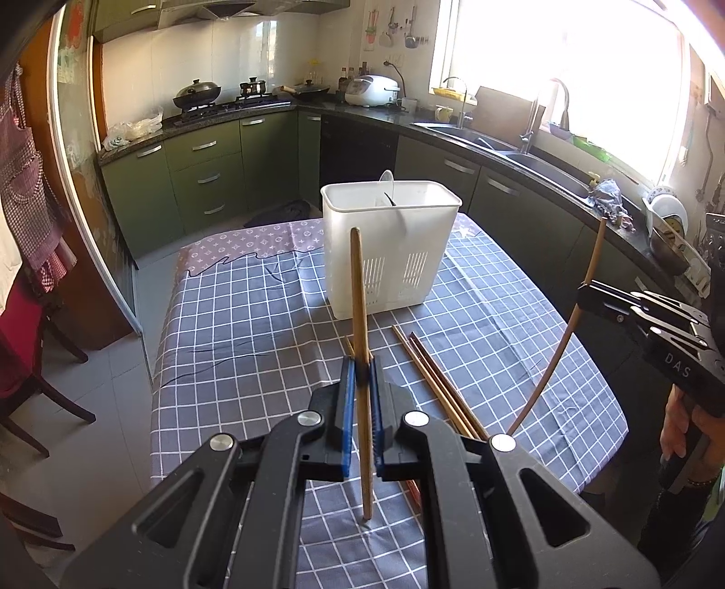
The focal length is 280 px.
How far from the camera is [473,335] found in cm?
35.1

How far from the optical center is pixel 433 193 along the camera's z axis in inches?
12.31

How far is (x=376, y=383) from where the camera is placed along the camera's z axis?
3.93 inches

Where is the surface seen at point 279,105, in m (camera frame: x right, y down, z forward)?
(-0.500, -1.189, 1.387)

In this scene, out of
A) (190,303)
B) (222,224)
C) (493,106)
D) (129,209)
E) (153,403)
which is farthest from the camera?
(222,224)

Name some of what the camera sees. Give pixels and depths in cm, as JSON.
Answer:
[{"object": "wooden chopstick", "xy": [360, 290], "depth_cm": 13.2}, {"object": "table", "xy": [254, 308], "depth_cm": 35.6}, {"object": "white utensil holder", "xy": [389, 247], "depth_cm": 28.5}, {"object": "dark counter", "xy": [489, 159], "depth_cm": 77.9}]

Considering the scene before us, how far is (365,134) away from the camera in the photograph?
3.831ft

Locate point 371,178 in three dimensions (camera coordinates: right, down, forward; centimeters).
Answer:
(5.5, -58.3, 129.2)

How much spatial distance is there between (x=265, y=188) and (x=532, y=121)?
1655mm

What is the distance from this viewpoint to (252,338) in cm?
32.2

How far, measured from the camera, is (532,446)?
0.238 m

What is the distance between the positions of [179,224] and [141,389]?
105.3 centimetres

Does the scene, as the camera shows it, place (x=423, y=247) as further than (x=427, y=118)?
No

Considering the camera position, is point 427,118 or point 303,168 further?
point 303,168

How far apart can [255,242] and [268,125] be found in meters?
1.417

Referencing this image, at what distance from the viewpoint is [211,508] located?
4.3 centimetres

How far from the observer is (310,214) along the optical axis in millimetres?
1907

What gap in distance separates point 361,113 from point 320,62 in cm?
109.4
